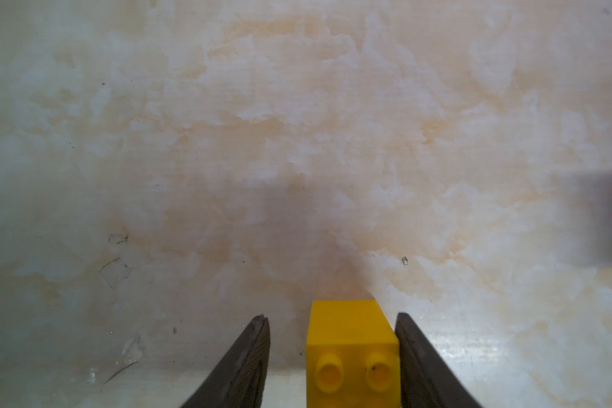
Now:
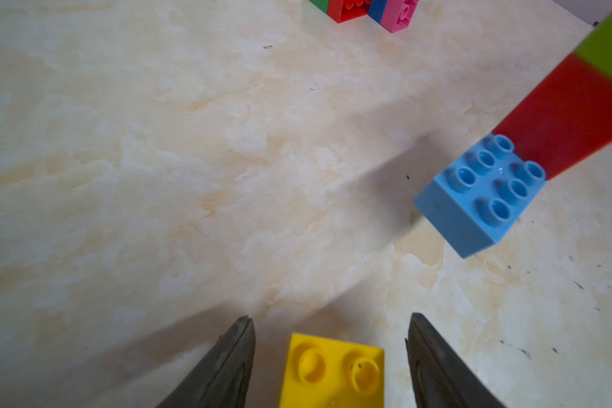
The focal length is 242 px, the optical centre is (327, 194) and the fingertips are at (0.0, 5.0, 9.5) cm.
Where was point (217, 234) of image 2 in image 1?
[427, 167]
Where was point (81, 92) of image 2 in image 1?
out of view
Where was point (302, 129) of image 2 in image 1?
[562, 75]
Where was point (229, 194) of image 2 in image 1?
[450, 128]
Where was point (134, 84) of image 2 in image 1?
out of view
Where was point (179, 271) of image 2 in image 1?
[388, 185]
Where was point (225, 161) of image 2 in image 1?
[459, 86]
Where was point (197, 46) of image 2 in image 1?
out of view
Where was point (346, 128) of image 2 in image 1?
out of view
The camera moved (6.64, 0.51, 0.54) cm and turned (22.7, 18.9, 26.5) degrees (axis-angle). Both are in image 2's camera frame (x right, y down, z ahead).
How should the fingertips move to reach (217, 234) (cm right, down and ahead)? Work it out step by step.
Match in image 1: (427, 167)
Lens distortion: small
Without the rotation = (427, 167) rotated by (-22.7, -18.9, -26.5) degrees = (345, 239)
Shift in x = 345 - 217 = 128 px
Pixels from centre = 345 - 327 = 18 px
Depth = (focal length * move right - pixels from centre * move ahead) / shift = (242 * 6.64 - 18 * 0.54) / 128 = (1606.88 - 9.72) / 128 = 1597.16 / 128 = 12.5 cm
Right of the camera = (x - centre x) * depth / focal length = (217 - 327) * 12.5 / 242 = -5.7 cm
Down from the camera = (y - centre y) * depth / focal length = (234 - 194) * 12.5 / 242 = 2.1 cm
Offset = (right, down, depth) - fingertips = (-5.7, 2.1, 12.5) - (0.0, 5.0, 9.5) = (-5.7, -2.9, 3.0) cm
Between the fingers? no
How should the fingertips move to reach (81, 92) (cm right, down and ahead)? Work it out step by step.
Match in image 1: out of view, so can't triangulate
Estimated depth: about 14.8 cm
Right of the camera: about -15.1 cm
Down from the camera: about -5.8 cm
Offset = (right, down, depth) - fingertips = (-15.1, -5.8, 14.8) - (0.0, 5.0, 9.5) = (-15.1, -10.8, 5.3) cm
Between the fingers? no
